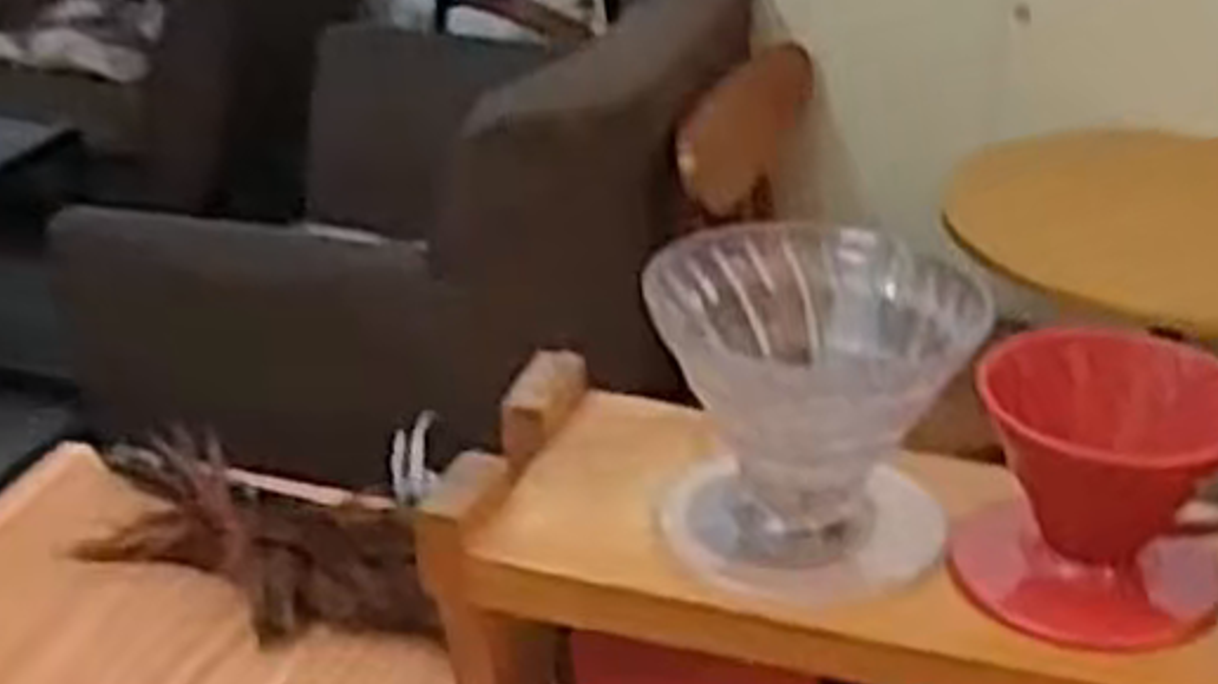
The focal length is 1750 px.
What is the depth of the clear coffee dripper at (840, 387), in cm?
61.8
